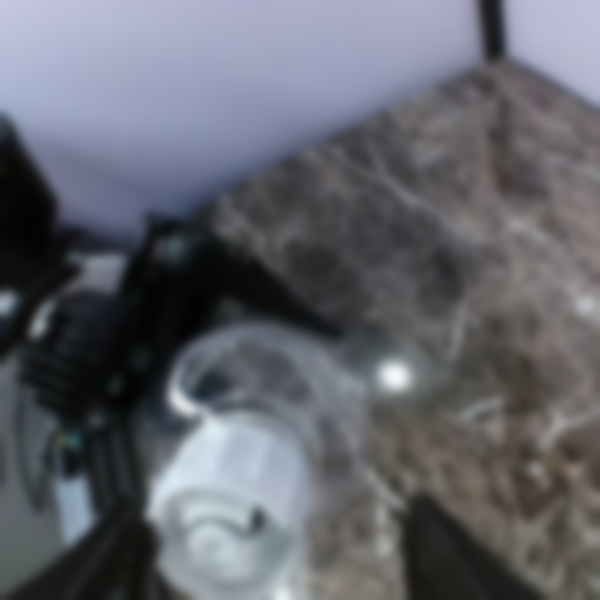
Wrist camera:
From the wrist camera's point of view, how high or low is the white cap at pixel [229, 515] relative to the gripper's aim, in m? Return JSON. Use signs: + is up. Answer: {"up_m": 0.02}
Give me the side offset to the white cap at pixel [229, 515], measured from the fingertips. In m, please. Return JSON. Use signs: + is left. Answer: {"left_m": 0.01}
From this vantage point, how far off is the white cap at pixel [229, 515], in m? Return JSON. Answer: {"answer_m": 0.07}
